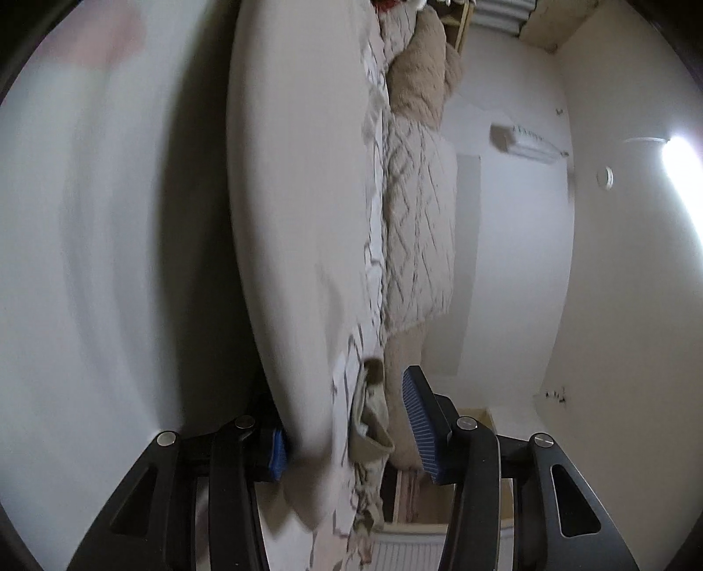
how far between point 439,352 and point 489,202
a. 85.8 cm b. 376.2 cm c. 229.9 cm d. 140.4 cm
a
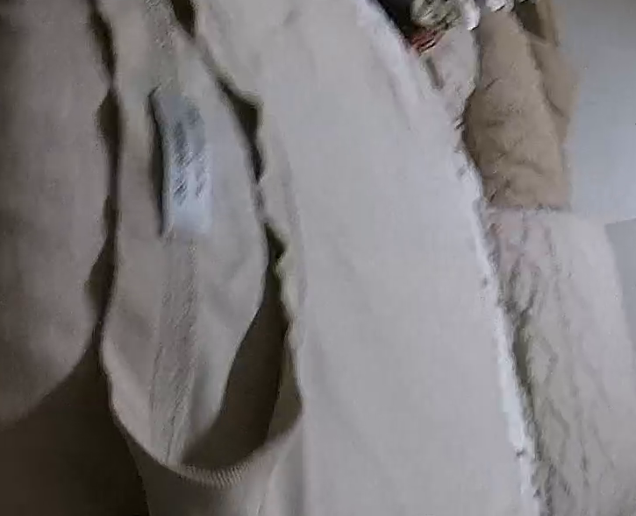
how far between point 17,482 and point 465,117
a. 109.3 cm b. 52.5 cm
a
